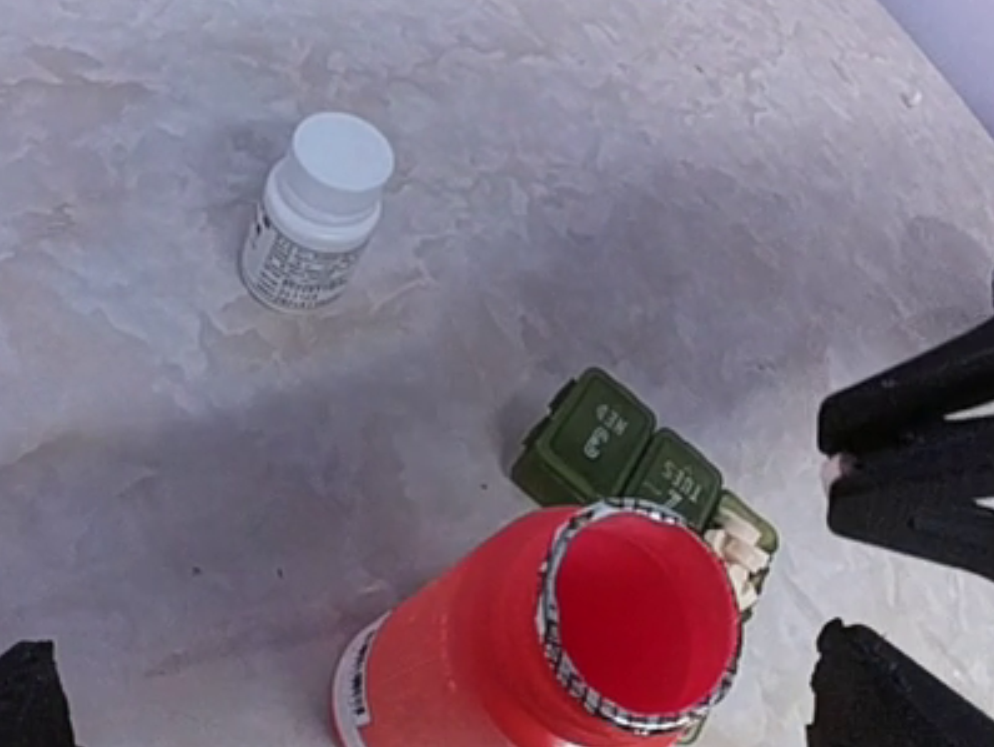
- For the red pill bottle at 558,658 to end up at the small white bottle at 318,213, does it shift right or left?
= left
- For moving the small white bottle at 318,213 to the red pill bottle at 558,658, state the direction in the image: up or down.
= down
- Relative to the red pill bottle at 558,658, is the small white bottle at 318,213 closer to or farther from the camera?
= farther
